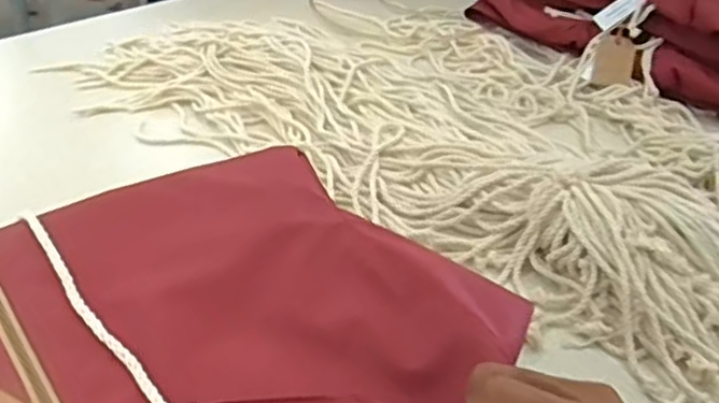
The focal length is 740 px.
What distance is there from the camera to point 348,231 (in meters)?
0.564

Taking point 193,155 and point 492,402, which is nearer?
point 492,402

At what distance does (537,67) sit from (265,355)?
86.3 centimetres

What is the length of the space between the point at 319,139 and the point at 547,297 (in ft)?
1.213

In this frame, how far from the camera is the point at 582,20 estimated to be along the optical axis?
1221 mm

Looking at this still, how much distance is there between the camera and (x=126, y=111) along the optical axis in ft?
3.397

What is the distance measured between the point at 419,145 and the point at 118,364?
53.0 centimetres

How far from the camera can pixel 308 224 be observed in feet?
1.847

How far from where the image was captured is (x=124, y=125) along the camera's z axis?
100.4 centimetres

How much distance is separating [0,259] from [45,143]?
1.629 ft

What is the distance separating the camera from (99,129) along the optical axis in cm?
99.9

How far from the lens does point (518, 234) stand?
2.627 feet

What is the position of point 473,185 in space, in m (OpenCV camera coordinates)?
(0.131, -0.019, 0.845)

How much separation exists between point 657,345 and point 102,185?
64.4 centimetres

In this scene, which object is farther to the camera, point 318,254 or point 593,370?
point 593,370

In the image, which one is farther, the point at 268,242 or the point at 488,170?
the point at 488,170

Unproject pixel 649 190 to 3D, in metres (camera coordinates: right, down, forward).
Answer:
(0.312, -0.012, 0.784)

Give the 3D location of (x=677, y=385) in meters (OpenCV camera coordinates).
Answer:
(0.280, 0.162, 0.646)

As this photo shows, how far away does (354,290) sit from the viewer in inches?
20.56

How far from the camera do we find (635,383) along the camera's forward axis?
2.123 ft

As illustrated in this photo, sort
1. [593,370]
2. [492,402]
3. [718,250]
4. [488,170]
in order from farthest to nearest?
[488,170] > [718,250] > [593,370] > [492,402]

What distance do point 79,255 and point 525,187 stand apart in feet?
1.614

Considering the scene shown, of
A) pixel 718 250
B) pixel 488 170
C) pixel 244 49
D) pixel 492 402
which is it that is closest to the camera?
pixel 492 402
